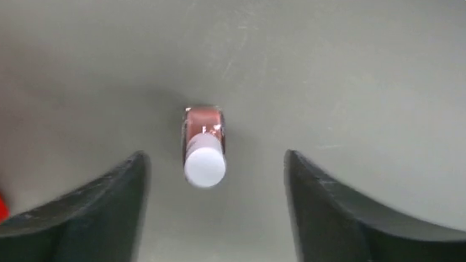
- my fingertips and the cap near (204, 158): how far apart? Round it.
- 2 cm.
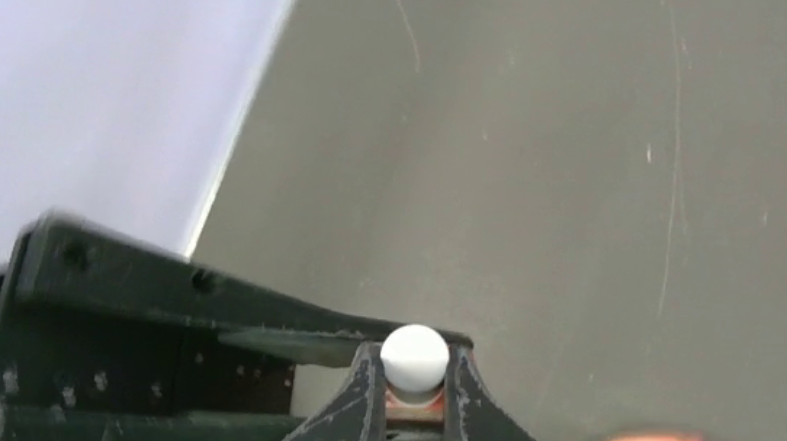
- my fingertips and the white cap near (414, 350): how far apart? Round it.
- 2 cm.
